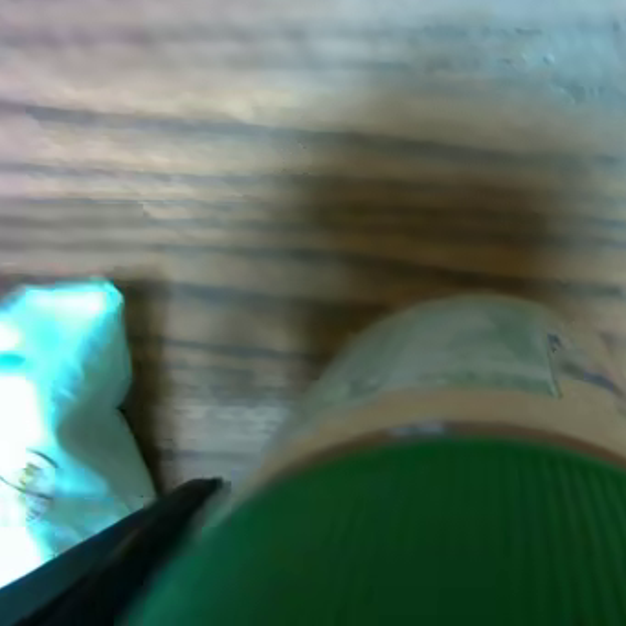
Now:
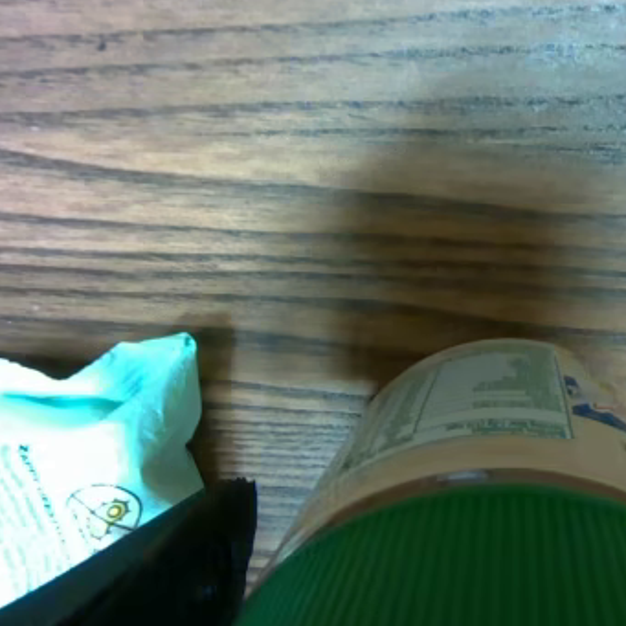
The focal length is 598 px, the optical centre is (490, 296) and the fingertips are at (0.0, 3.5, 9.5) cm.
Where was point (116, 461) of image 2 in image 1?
[27, 423]
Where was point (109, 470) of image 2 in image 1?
[18, 433]
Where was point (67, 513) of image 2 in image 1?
out of view
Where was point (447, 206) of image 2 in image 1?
[396, 147]
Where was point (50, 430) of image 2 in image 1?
out of view
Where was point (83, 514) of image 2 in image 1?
out of view
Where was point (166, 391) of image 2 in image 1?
[85, 347]
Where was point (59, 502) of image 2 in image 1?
out of view
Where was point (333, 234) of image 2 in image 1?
[273, 178]
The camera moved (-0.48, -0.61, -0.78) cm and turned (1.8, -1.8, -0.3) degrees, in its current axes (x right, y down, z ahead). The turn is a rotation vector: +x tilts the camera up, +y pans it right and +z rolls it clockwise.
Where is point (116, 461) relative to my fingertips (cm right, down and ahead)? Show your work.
Same point in image 1: (27, 423)
Lens distortion: small
With the camera's turn undone = (27, 423) rotated by (-1.8, 1.8, 0.3) degrees = (53, 437)
Parallax in x = 53 - 116 = -63 px
Pixels from centre = 53 - 490 = -437 px
Depth = (focal length * move right - pixels from centre * move ahead) / parallax = (598 * (-0.48) - (-437) * (-0.78)) / (-63) = (-287.04 - 340.86) / (-63) = -627.9 / (-63) = 10.0 cm
Right of the camera = (x - centre x) * depth / focal length = (116 - 490) * 10.0 / 598 = -6.3 cm
Down from the camera = (y - centre y) * depth / focal length = (461 - 296) * 10.0 / 598 = 2.8 cm
From the fingertips = (right, down, depth) - fingertips = (-6.3, 2.8, 10.0) - (0.0, 3.5, 9.5) = (-6.3, -0.7, 0.5) cm
Is that point where the fingertips would close? no
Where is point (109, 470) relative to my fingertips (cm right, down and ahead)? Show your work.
Same point in image 1: (18, 433)
Lens distortion: small
With the camera's turn undone = (18, 433) rotated by (-1.8, 1.8, 0.3) degrees = (44, 447)
Parallax in x = 44 - 109 = -65 px
Pixels from centre = 44 - 490 = -446 px
Depth = (focal length * move right - pixels from centre * move ahead) / parallax = (598 * (-0.48) - (-446) * (-0.78)) / (-65) = (-287.04 - 347.88) / (-65) = -634.92 / (-65) = 9.8 cm
Right of the camera = (x - centre x) * depth / focal length = (109 - 490) * 9.8 / 598 = -6.2 cm
Down from the camera = (y - centre y) * depth / focal length = (470 - 296) * 9.8 / 598 = 2.9 cm
From the fingertips = (right, down, depth) - fingertips = (-6.2, 2.9, 9.8) - (0.0, 3.5, 9.5) = (-6.2, -0.6, 0.3) cm
Is that point where the fingertips would close? no
